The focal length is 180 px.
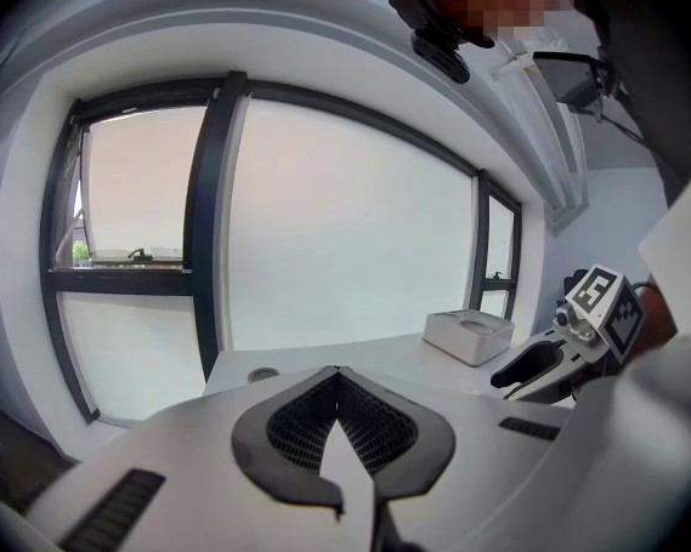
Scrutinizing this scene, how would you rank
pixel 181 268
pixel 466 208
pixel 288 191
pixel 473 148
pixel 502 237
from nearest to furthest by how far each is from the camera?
1. pixel 181 268
2. pixel 288 191
3. pixel 473 148
4. pixel 466 208
5. pixel 502 237

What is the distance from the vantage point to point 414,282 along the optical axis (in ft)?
3.353

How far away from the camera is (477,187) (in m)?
1.137

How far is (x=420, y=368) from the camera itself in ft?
1.337

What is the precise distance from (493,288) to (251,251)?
184.7cm

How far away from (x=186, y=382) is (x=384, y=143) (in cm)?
150.4

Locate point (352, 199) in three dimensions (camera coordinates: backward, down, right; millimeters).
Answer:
(-802, -349, 35)

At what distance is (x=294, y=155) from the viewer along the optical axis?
0.673m

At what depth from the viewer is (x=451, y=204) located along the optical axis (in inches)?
42.12

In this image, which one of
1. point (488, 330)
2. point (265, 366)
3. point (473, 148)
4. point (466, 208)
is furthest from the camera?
point (466, 208)

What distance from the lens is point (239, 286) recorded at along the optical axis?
0.667 meters

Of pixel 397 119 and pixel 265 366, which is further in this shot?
pixel 397 119

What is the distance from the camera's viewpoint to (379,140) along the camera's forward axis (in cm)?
81.2

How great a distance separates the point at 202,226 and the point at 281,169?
1.245ft

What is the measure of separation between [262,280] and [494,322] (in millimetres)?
836

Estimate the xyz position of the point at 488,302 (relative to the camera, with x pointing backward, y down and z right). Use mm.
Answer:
(-1439, 238, 1303)

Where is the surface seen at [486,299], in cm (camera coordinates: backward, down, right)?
(-140.3, 19.9, 124.0)

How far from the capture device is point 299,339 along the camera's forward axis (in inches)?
31.40

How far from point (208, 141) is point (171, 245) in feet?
1.344

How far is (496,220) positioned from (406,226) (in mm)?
1062

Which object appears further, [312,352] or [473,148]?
[473,148]

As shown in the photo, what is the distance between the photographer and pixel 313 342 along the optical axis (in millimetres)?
828
